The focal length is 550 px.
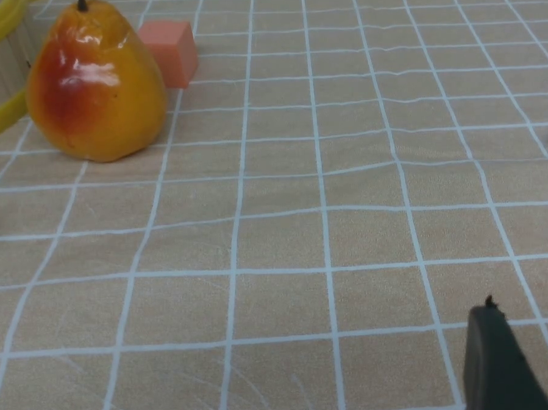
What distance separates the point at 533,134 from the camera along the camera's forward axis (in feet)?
1.173

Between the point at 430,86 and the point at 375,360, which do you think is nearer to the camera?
the point at 375,360

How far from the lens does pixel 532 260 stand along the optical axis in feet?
0.904

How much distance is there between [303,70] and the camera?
17.60 inches

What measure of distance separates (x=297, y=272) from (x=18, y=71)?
0.258 meters

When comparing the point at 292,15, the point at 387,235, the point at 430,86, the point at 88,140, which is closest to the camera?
the point at 387,235

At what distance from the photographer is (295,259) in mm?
290

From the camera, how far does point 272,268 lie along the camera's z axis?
0.287 metres

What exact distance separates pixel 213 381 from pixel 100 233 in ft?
0.396

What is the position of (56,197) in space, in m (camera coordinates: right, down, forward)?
(-0.130, -0.004, 0.349)

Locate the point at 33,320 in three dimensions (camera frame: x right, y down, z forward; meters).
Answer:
(-0.113, 0.055, 0.275)

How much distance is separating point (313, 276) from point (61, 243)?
0.141 meters

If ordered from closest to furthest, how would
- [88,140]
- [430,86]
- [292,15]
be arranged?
[88,140] < [430,86] < [292,15]

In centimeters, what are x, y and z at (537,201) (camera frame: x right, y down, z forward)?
(15.2, -0.2, 30.7)

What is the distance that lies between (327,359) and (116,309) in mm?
104

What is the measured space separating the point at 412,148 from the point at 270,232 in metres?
0.117

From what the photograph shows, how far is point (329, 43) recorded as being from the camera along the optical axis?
1.576ft

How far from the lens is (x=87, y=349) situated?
0.261 meters

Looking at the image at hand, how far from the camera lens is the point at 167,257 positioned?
0.976 ft

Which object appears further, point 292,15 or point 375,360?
point 292,15

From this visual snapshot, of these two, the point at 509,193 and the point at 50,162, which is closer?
the point at 509,193

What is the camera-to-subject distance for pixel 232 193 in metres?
0.337

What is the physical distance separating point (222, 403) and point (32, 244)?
0.496 ft
